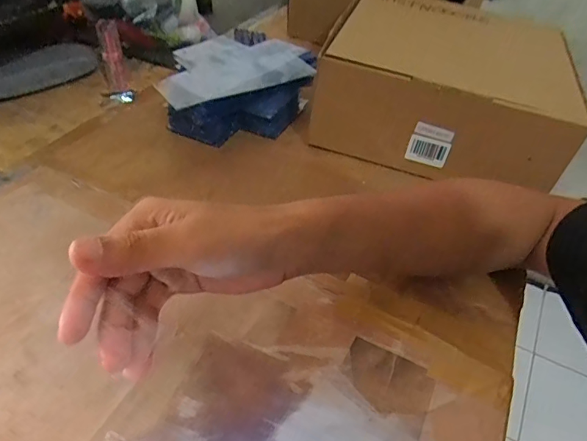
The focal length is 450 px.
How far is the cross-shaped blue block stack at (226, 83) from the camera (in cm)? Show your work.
Endpoints: (157, 83), (310, 83)
Real size ≈ 18.0 cm
Size in pixels = 310 - 157 = 153 px
Distance = focal length × real size / size in pixels = 450 × 18.0 / 153 = 52.9 cm
